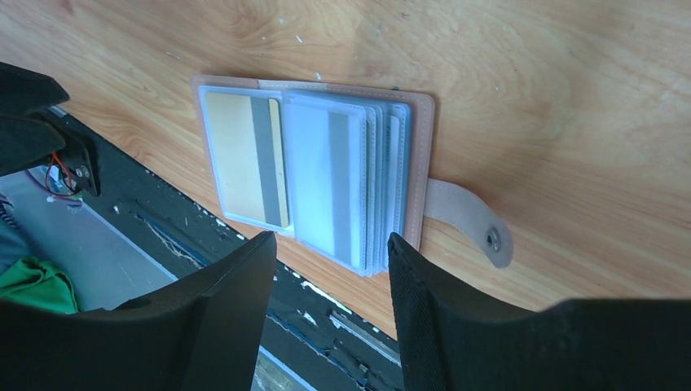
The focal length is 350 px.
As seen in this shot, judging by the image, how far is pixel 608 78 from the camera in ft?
0.403

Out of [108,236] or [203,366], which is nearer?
[203,366]

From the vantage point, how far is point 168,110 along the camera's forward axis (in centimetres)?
27.0

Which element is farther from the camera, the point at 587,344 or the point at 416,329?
the point at 416,329

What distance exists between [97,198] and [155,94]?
0.212m

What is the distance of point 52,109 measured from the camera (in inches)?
14.92

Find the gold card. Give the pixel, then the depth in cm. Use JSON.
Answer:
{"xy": [240, 159], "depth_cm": 22.5}

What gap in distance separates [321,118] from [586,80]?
0.362ft

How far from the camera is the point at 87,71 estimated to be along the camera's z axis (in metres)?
0.312

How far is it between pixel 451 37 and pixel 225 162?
0.158 metres

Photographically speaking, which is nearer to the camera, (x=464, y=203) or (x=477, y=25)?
(x=477, y=25)

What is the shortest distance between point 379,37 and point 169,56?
6.39 inches

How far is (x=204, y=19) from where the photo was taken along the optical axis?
212 millimetres

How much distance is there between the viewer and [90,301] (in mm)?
626

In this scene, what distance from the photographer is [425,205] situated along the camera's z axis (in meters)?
0.180

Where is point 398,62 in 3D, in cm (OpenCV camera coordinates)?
(2.6, -6.0, 16.0)

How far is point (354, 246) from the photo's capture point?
193 mm

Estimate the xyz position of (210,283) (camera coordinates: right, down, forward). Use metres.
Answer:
(-0.034, 0.023, 0.089)
